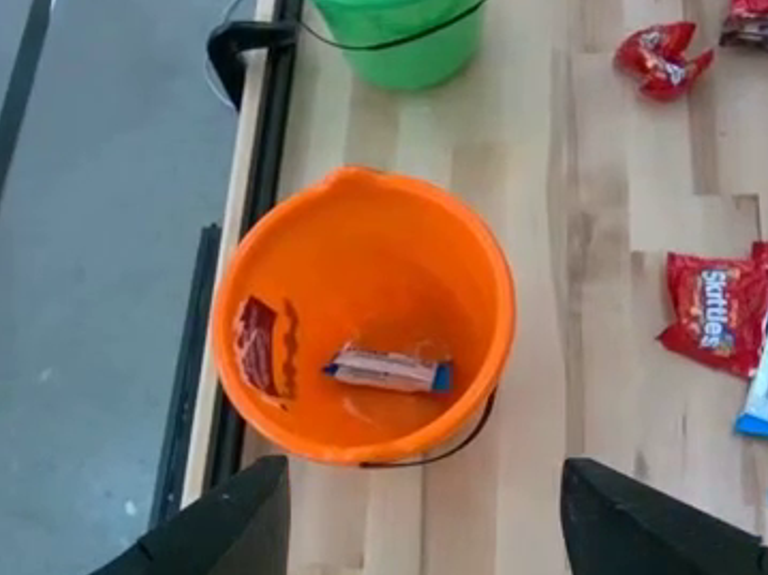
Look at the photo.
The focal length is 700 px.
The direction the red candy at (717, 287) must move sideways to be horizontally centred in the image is left.
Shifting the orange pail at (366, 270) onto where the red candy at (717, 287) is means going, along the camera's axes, 23.5 cm right, 1.2 cm down and 0.7 cm back.
